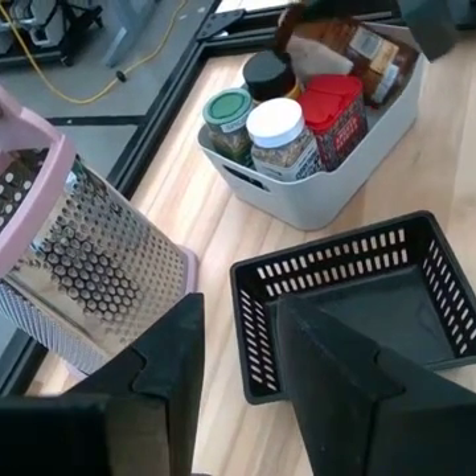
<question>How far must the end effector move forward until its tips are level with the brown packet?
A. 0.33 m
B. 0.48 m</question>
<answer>A</answer>
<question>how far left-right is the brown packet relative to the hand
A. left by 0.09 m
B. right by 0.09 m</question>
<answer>B</answer>
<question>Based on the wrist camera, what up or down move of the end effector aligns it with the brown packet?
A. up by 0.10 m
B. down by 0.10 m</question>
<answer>A</answer>
